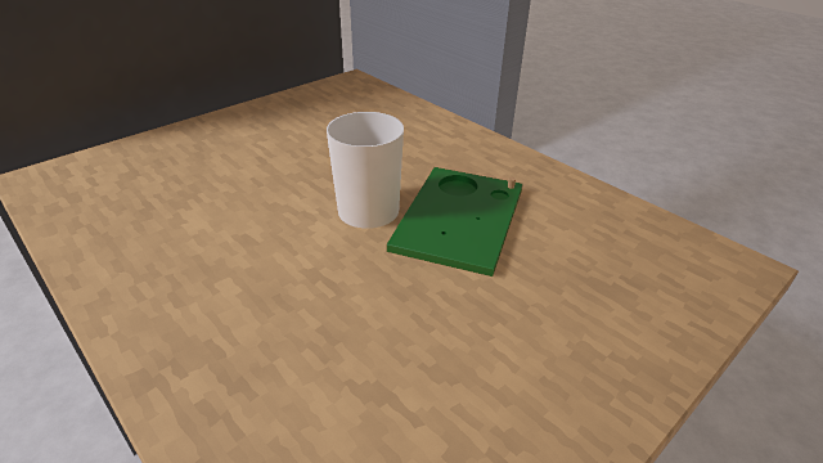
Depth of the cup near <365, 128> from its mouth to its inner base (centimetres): 10.1 cm
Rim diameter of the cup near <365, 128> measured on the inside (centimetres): 7.9 cm
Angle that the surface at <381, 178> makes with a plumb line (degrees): 3°
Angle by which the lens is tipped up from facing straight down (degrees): 53°
